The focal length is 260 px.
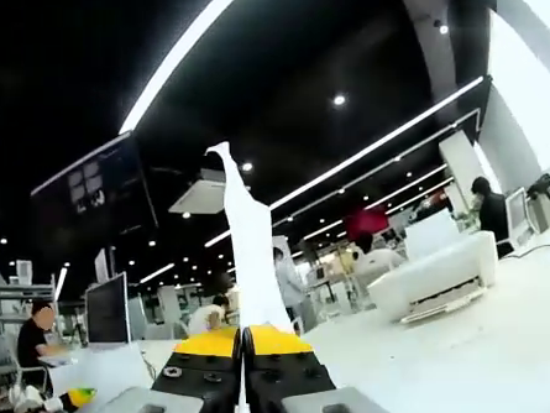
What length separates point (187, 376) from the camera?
0.07 meters

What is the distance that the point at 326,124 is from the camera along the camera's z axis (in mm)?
3380

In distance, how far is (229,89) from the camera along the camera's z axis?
2426mm

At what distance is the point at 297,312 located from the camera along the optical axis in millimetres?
3051

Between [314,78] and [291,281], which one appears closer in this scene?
[314,78]

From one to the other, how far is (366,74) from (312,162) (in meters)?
1.78

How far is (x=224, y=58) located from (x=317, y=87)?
3.730ft

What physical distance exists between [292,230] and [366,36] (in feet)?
14.54

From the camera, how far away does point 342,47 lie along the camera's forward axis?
2252 millimetres

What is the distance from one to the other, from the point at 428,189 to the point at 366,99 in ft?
10.79

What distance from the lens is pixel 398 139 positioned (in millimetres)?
4275

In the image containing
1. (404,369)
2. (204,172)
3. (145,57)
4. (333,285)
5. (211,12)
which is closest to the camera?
(404,369)

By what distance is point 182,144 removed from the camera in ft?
9.49

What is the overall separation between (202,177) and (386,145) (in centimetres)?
327.4

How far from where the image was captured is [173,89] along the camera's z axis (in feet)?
7.15

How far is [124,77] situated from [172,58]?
0.73 meters

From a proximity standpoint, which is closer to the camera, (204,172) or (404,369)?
(404,369)

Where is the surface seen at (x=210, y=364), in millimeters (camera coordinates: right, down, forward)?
(-20, 53, 74)

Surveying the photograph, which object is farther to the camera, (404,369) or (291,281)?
(291,281)

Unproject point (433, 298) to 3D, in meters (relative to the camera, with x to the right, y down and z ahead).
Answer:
(0.493, 0.274, 0.656)

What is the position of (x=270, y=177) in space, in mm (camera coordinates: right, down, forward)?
(-77, -468, 4193)

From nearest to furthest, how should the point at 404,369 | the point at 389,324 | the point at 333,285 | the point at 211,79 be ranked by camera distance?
the point at 404,369
the point at 389,324
the point at 211,79
the point at 333,285

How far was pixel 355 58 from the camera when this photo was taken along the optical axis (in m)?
2.43
